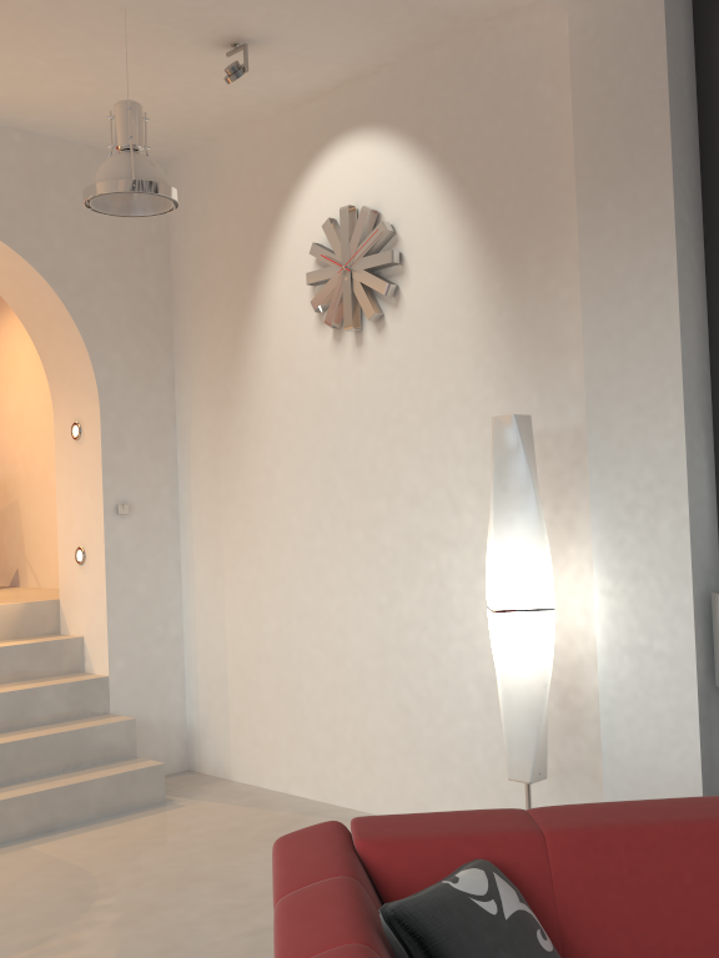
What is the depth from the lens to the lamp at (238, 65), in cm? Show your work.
Edges: (236, 43), (236, 80)
Physical size across the view ≈ 16.3 cm
Size in the image = 80 − 43 = 37 px
Focal length ≈ 1110 px
Distance = focal length × physical size / size in the image = 1110 × 16.3 / 37 = 489.0 cm
